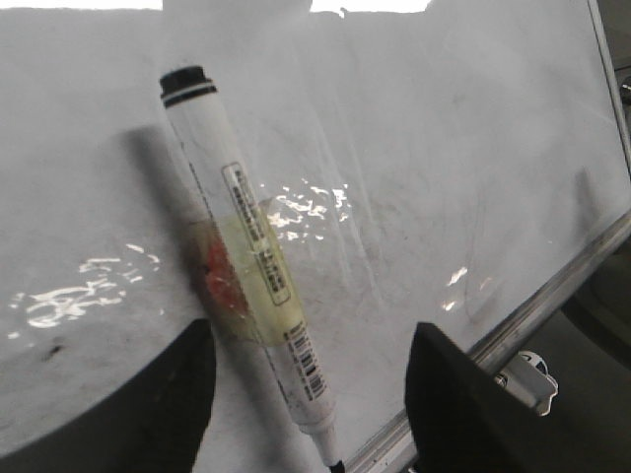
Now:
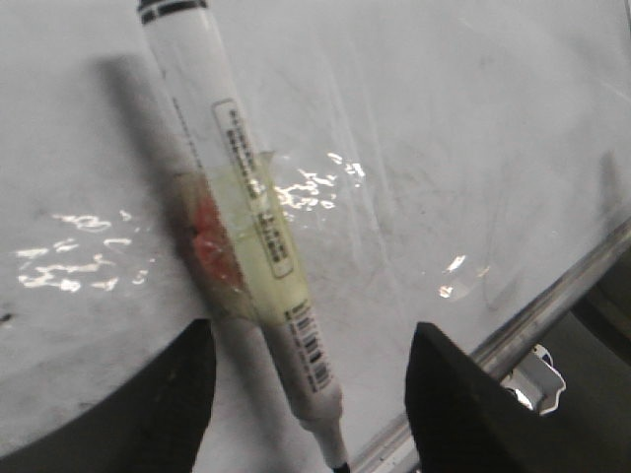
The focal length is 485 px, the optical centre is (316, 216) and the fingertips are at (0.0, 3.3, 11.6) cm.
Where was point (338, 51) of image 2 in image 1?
[324, 104]
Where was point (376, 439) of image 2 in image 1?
[369, 442]
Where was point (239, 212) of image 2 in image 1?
[244, 252]
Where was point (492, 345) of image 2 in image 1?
[475, 354]
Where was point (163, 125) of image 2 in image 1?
[179, 181]
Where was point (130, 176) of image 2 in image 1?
[153, 226]
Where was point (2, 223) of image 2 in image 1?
[51, 271]
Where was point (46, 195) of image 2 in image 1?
[86, 246]
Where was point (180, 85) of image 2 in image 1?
[196, 154]
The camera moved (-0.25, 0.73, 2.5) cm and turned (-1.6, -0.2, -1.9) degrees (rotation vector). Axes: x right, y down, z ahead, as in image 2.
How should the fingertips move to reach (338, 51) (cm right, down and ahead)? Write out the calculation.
Match in image 1: (324, 104)
Lens distortion: small
With the camera's turn undone = (324, 104) rotated by (1.6, 0.2, 1.9) degrees = (330, 90)
Disparity in y = 90 - 51 = 39 px
Pixels from centre = 90 - 216 = -126 px
Depth = (focal length * move down - pixels from centre * move ahead) / disparity = (485 * 0.73 - (-126) * 2.5) / 39 = (354.05 - (-315)) / 39 = 669.05 / 39 = 17.2 cm
Right of the camera = (x - centre x) * depth / focal length = (338 - 316) * 17.2 / 485 = 0.8 cm
Down from the camera = (y - centre y) * depth / focal length = (51 - 216) * 17.2 / 485 = -5.9 cm
Offset = (right, down, depth) - fingertips = (0.8, -5.9, 17.2) - (0.0, 3.3, 11.6) = (0.8, -9.2, 5.6) cm
If I closed now, would that point be between the fingertips? no
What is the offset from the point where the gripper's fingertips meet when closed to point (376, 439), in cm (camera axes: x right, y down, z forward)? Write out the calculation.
Match in image 1: (369, 442)
Lens distortion: small
With the camera's turn undone = (369, 442) rotated by (1.6, 0.2, 1.9) degrees = (363, 427)
Disparity in x = 363 - 376 = -13 px
Pixels from centre = 363 - 316 = 47 px
Depth = (focal length * move right - pixels from centre * move ahead) / disparity = (485 * (-0.25) - 47 * 2.5) / (-13) = (-121.25 - 117.5) / (-13) = -238.75 / (-13) = 18.4 cm
Right of the camera = (x - centre x) * depth / focal length = (376 - 316) * 18.4 / 485 = 2.3 cm
Down from the camera = (y - centre y) * depth / focal length = (439 - 216) * 18.4 / 485 = 8.5 cm
Offset = (right, down, depth) - fingertips = (2.3, 8.5, 18.4) - (0.0, 3.3, 11.6) = (2.3, 5.2, 6.8) cm
If I closed now, would that point be between the fingertips? no
